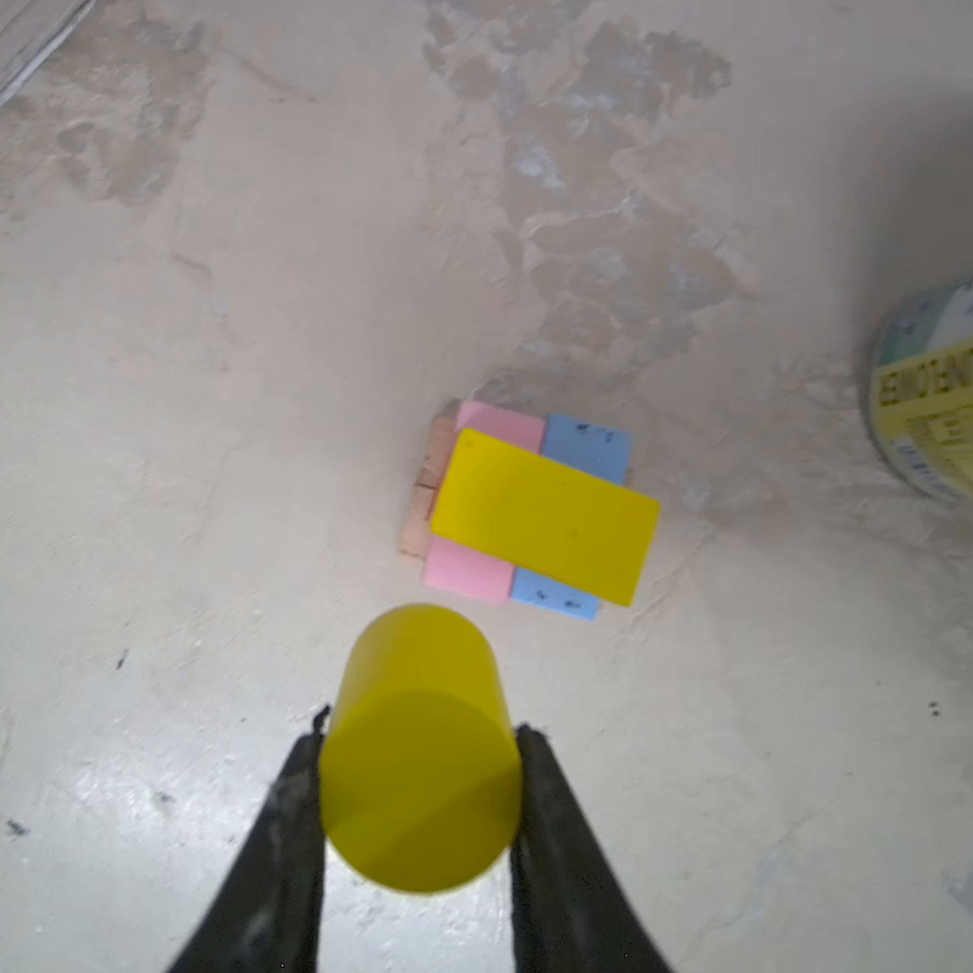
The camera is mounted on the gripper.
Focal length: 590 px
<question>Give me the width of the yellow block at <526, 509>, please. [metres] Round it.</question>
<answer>0.03 m</answer>
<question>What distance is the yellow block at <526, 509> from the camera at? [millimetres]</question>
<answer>167 mm</answer>
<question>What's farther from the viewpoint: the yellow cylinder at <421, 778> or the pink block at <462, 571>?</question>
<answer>the pink block</answer>
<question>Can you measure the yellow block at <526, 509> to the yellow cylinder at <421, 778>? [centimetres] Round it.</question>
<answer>9 cm</answer>
